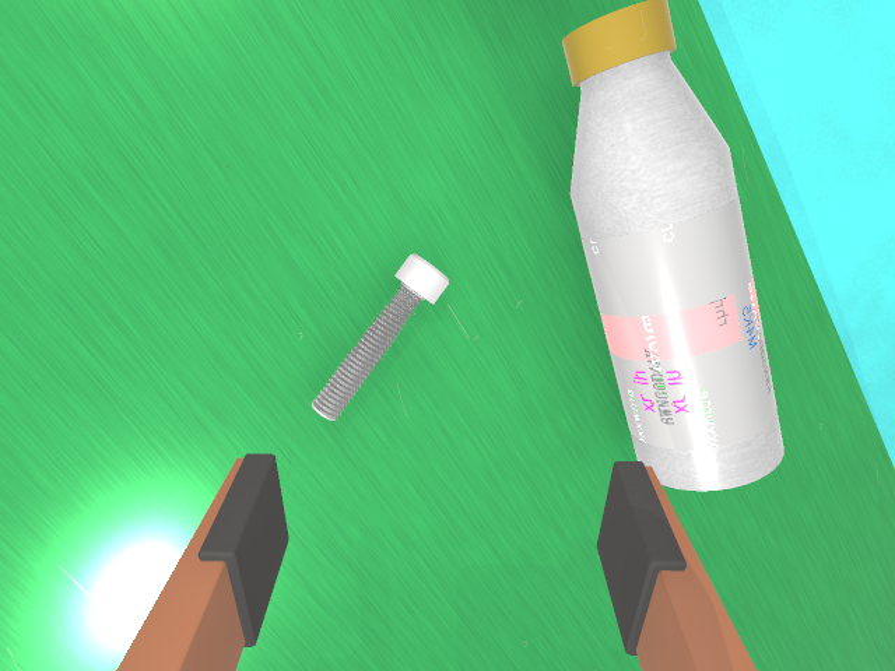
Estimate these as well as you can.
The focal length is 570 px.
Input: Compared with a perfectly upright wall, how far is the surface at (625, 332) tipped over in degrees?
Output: 18
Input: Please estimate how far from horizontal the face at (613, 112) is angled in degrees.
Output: 52
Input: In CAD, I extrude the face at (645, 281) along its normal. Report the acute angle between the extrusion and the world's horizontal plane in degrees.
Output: 44
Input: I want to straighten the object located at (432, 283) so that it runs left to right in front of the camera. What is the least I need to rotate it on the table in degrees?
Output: 52
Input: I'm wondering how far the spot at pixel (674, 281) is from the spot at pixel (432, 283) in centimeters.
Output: 7.1
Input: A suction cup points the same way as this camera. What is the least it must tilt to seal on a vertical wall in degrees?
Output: 74
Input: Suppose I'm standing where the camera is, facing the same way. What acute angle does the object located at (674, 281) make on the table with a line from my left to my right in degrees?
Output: 72
